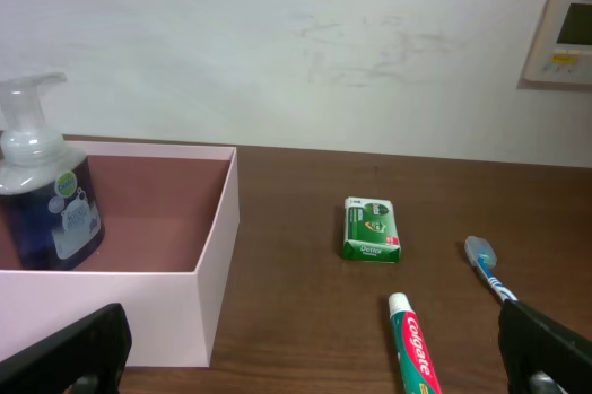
Question: In the photo, does the green carton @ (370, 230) appear to the left of the hand?
A) Yes
B) No
Answer: B

Question: What distance along the pointing axis separates the jaws from the green carton?
A) 15 cm
B) 26 cm
C) 9 cm
Answer: B

